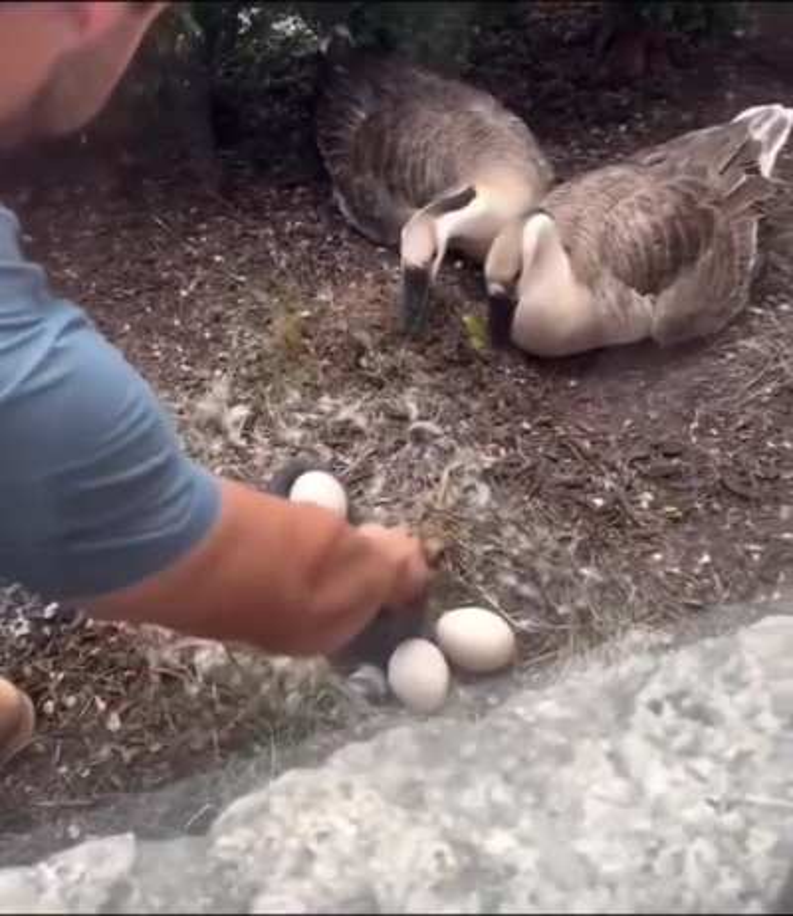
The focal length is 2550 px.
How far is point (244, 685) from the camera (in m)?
2.491
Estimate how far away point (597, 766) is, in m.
2.135
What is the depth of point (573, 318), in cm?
320.6
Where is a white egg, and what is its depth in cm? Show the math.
Position in the image: (476, 639)
Opposite edges: (437, 623), (514, 657)
Apparent size = sqrt((514 - 437)**2 + (657 - 623)**2) = 84 px
True size ~ 8.3 cm
Distance from the camera = focal length * true size / apparent size = 2550 * 8.3 / 84 = 252.0 cm
